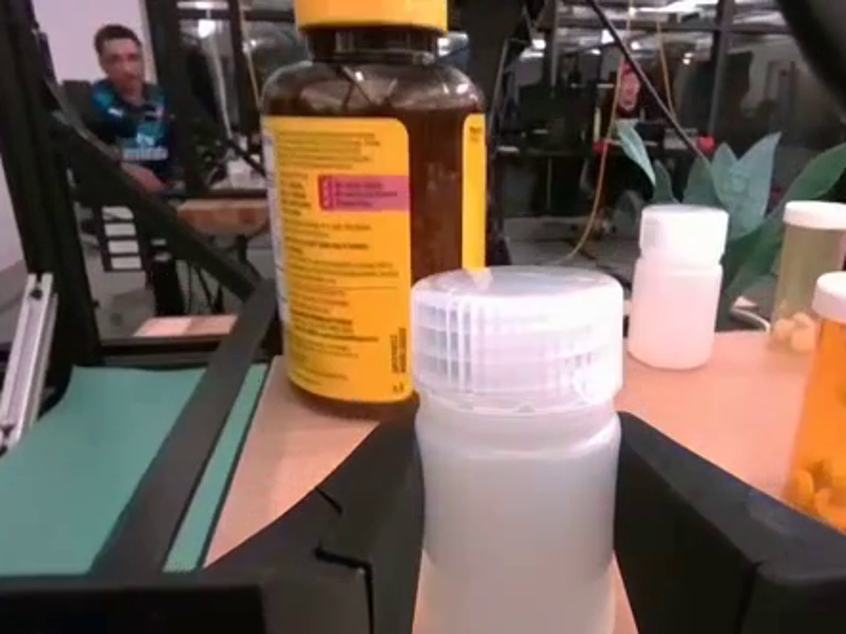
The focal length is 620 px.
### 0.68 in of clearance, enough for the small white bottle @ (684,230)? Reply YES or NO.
NO

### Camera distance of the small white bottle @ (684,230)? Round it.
Around 9 in.

